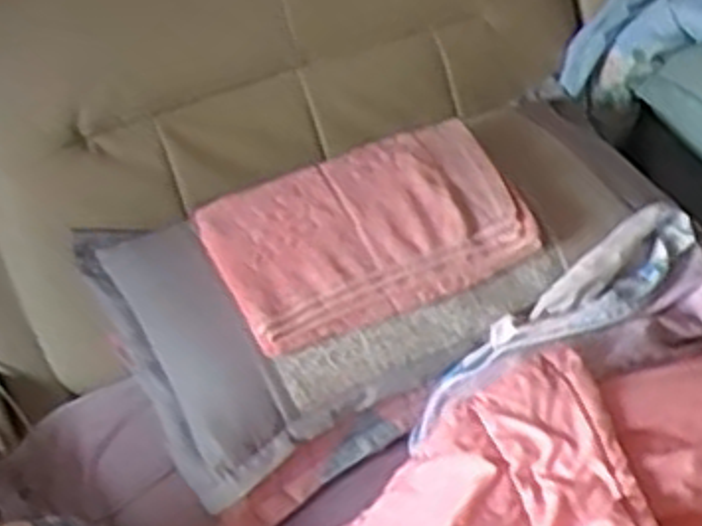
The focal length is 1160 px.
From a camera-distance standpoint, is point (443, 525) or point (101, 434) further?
point (101, 434)

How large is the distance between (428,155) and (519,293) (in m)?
0.198

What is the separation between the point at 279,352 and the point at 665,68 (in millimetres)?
748

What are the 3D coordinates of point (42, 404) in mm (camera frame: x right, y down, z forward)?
(-439, 204, 1729)

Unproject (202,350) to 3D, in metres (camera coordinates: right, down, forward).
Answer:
(-0.168, 0.101, 1.358)

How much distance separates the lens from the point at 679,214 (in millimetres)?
1360

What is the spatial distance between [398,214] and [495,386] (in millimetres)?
254

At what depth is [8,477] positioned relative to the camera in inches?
61.94

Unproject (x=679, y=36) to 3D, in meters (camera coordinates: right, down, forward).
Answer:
(0.475, -0.329, 1.650)

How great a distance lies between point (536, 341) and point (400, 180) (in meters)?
0.249

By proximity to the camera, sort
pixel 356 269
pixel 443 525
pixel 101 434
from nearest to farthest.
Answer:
pixel 443 525 < pixel 356 269 < pixel 101 434

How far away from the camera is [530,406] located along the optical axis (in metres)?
1.213

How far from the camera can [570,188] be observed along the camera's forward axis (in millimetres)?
1433

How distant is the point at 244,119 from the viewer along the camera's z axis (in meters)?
1.616

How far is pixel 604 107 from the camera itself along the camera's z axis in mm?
1669

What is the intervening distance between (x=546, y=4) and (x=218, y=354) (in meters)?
0.750

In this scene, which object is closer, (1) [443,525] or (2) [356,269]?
(1) [443,525]

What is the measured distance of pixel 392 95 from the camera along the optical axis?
167.7cm

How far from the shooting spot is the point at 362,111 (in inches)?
65.73

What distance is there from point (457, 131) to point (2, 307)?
0.691m

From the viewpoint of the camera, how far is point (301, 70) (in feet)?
5.334

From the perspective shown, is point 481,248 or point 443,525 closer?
point 443,525

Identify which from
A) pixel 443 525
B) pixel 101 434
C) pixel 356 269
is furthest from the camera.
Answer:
pixel 101 434
